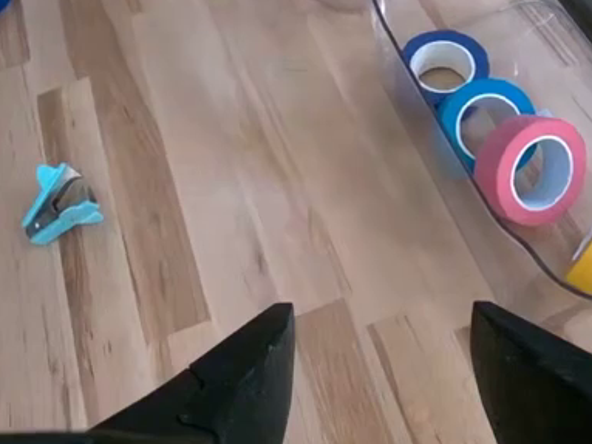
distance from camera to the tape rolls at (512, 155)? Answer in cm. I'd estimate 26.7 cm.
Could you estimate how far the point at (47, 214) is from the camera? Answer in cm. It's about 36.0 cm away.
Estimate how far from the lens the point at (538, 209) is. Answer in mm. Somewhere near 276 mm.
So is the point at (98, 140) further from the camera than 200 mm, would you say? Yes
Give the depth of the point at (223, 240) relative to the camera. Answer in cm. Approximately 34.2 cm.
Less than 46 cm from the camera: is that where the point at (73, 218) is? Yes
